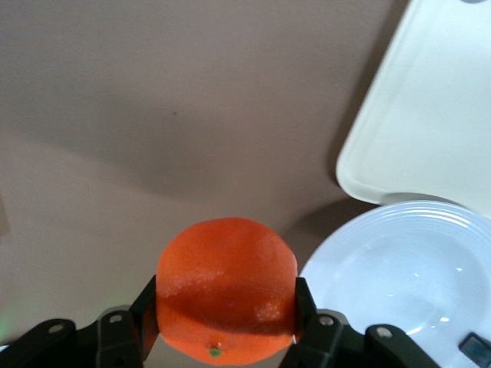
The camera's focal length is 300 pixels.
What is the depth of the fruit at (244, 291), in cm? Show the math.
Actual size: about 6.1 cm
Endpoints: (156, 291), (294, 291)
Size in pixels = 294 - 156 = 138 px
Distance = focal length * actual size / size in pixels = 300 * 6.1 / 138 = 13.3 cm
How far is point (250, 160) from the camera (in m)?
0.264
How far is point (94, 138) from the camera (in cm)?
26.7
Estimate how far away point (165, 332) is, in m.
0.131
